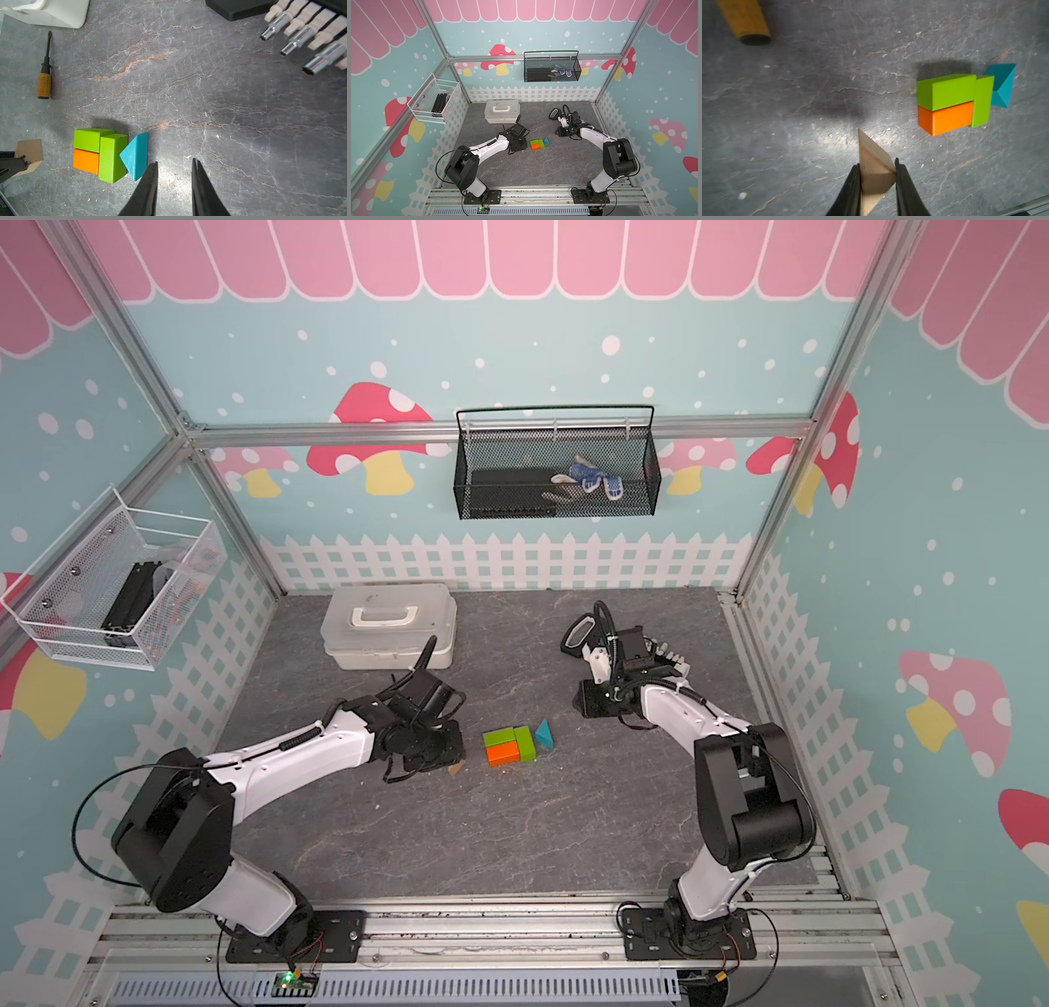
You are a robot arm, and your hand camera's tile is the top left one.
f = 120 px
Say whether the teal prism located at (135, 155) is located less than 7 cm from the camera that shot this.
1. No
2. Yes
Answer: 1
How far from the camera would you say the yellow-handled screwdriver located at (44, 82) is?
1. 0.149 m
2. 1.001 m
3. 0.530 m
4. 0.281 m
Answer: 4
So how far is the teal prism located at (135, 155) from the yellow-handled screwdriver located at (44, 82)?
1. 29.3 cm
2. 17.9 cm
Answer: 1
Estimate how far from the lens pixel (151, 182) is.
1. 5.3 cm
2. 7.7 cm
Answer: 2
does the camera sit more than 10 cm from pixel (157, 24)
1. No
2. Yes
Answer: 2
